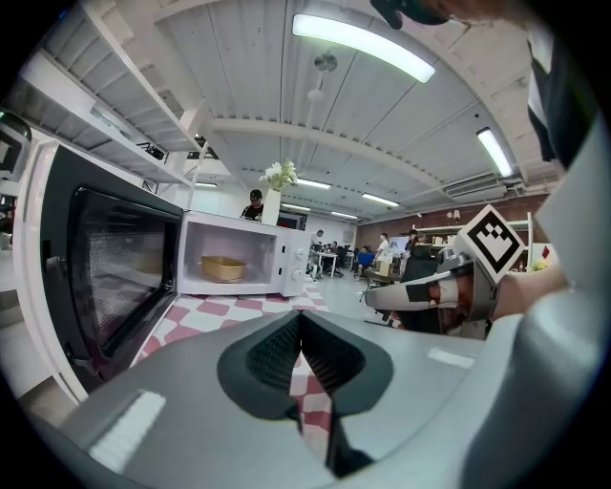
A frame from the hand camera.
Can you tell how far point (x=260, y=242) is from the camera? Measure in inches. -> Roughly 23.9 inches from the viewpoint.
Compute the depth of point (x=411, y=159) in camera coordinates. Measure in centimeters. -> It's 216.1 centimeters away.
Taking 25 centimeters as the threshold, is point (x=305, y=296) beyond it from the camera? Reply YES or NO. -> YES.
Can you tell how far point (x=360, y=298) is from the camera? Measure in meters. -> Depth: 2.683 meters.
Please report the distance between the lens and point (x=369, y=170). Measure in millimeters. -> Depth: 2882 millimeters.
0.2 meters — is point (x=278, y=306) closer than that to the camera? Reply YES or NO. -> NO.
